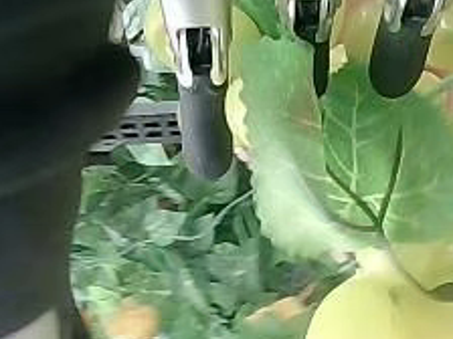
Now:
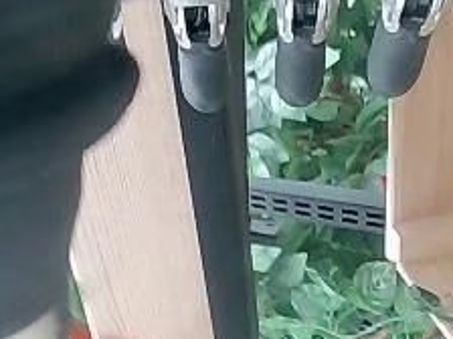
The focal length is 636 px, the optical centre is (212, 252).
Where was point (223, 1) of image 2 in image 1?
moved
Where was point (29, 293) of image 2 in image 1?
on the gripper
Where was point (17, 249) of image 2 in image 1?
on the gripper
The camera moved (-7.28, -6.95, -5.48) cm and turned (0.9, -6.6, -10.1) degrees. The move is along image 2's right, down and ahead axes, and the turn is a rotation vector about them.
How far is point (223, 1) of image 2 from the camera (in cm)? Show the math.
Match in image 1: it moved, so can't triangulate
Depth by eye ≈ 15.1 cm
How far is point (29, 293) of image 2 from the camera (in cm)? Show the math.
Match in image 1: it moves with the camera, so can't triangulate
Depth by eye ≈ 6.7 cm
